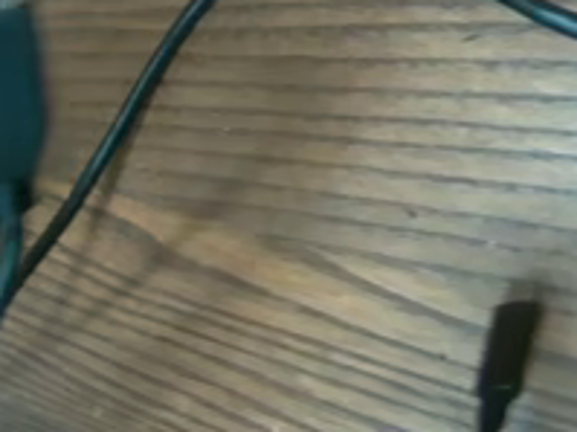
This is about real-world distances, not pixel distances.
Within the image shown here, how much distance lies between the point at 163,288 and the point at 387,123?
8.4 centimetres

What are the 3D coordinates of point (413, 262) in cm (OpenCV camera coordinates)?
(3.2, 1.1, 24.1)

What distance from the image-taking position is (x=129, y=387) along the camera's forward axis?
0.29 m

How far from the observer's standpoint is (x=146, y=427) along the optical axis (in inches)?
11.14

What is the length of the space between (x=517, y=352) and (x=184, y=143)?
11.1 cm

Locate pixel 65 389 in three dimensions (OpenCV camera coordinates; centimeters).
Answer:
(-6.7, 5.2, 29.8)

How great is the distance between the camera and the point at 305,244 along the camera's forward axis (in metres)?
0.26

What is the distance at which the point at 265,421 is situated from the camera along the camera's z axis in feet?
0.86

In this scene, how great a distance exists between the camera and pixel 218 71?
0.879 ft

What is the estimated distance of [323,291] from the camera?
0.831 ft

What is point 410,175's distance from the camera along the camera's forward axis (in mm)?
240

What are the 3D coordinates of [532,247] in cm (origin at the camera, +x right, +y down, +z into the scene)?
(5.9, 0.7, 22.5)

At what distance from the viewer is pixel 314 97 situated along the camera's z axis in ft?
0.83

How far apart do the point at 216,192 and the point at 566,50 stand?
0.10 meters

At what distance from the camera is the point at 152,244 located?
28.1 cm

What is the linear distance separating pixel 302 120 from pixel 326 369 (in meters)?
0.07
